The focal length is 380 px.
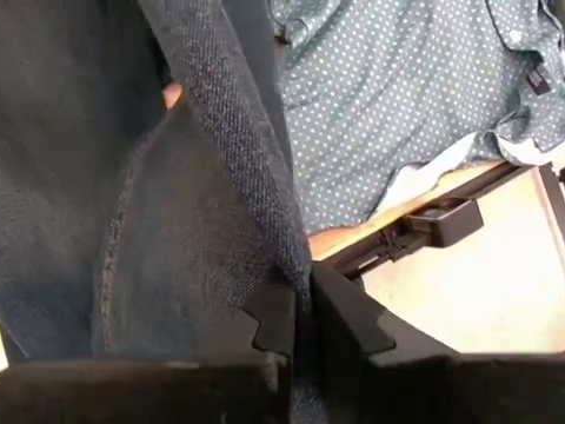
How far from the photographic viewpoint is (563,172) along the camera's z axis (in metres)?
0.672

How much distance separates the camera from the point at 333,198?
0.332m

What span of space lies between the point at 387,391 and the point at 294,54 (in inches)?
12.13

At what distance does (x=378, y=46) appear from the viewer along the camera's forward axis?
34.1cm

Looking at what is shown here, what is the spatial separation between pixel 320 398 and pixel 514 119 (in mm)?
391

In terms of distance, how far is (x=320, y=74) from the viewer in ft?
1.079

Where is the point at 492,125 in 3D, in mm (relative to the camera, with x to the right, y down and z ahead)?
(206, -85, 382)

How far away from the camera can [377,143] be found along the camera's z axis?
0.343 meters

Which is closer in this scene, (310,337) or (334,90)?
(310,337)

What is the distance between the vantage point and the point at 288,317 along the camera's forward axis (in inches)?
2.78

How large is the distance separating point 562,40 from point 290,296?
471mm

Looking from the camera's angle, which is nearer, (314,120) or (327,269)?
(327,269)

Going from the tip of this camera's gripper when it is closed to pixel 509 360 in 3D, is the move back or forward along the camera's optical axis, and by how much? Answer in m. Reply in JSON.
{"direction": "back", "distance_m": 0.074}

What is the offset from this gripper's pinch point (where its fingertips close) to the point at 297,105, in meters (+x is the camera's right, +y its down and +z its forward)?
(0.006, -0.110, 0.213)

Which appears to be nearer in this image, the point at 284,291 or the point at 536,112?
the point at 284,291

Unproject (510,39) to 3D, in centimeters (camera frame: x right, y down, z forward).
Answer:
(22.4, -17.0, 38.3)

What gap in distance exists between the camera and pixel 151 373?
0.111 ft

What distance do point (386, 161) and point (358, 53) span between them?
98 millimetres

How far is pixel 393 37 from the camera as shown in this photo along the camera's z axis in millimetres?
344

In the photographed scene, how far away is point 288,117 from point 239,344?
0.281 m

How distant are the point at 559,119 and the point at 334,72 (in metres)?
0.245

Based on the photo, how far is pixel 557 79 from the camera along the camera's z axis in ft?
1.280

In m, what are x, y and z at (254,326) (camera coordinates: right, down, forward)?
(-0.005, 0.020, 0.066)

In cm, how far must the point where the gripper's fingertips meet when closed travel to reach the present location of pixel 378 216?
24.9

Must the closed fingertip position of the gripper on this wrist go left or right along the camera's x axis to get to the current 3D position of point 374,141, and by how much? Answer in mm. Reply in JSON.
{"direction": "right", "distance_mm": 76}
